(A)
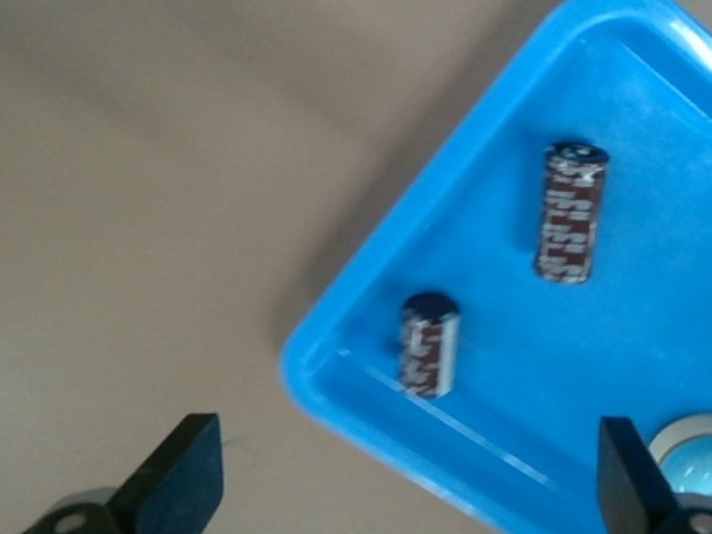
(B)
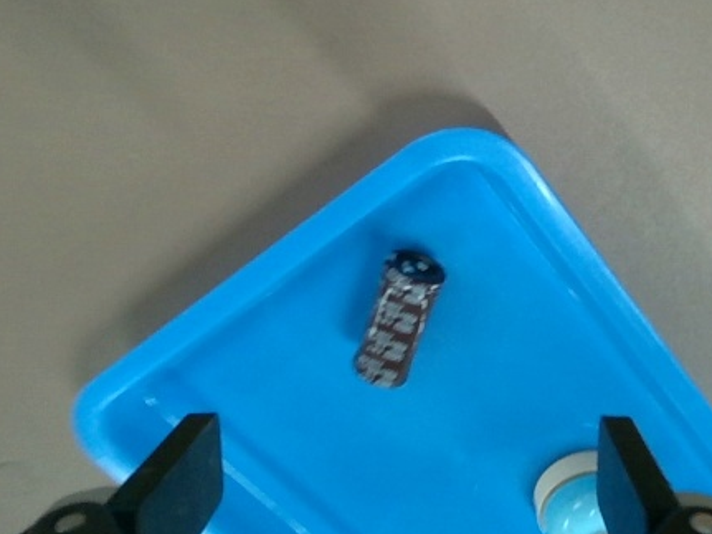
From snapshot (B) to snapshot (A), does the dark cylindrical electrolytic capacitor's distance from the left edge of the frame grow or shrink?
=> Grow
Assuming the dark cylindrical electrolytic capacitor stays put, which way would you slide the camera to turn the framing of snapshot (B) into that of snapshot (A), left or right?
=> Left
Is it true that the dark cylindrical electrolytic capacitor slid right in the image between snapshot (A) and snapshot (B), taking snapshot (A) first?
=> No
